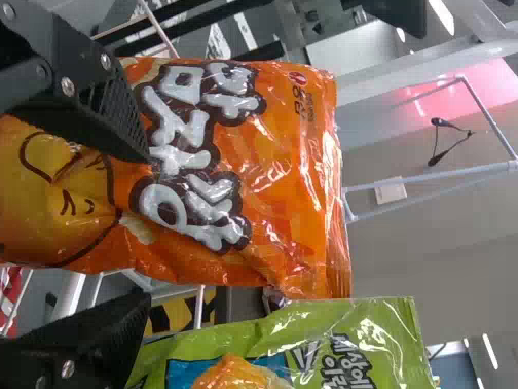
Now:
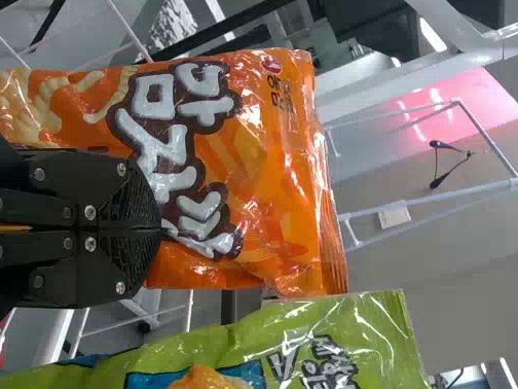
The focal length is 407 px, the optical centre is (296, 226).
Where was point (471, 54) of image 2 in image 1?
[491, 44]
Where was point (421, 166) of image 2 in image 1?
[421, 142]
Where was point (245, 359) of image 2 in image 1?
[270, 351]
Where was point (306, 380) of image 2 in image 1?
[326, 372]
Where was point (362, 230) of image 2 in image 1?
[358, 204]
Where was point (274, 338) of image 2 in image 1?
[296, 333]
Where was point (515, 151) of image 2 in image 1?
[515, 132]
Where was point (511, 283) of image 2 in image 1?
[501, 263]
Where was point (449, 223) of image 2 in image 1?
[445, 202]
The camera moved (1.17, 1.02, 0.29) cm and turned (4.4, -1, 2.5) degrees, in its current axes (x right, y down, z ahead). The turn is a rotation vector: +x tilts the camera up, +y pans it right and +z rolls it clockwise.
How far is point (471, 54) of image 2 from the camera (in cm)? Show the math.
In image 1: (491, 44)
Lens distortion: small
Corrected for the turn = (491, 44) rotated by (-4.4, 1, -2.5) degrees = (486, 71)
Disparity in y = 71 - 54 = 17 px
Pixels from centre = 71 - 226 = -155 px
Depth = (focal length * move down - pixels from centre * move ahead) / disparity = (407 * 1.02 - (-155) * 0.29) / 17 = (415.14 - (-44.95)) / 17 = 460.09 / 17 = 27.1 cm
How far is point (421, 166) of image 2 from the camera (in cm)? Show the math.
In image 1: (421, 142)
Lens distortion: small
Corrected for the turn = (421, 142) rotated by (-4.4, 1, -2.5) degrees = (424, 168)
Disparity in x = 424 - 421 = 3 px, too small to triangulate
Depth: about 172.3 cm
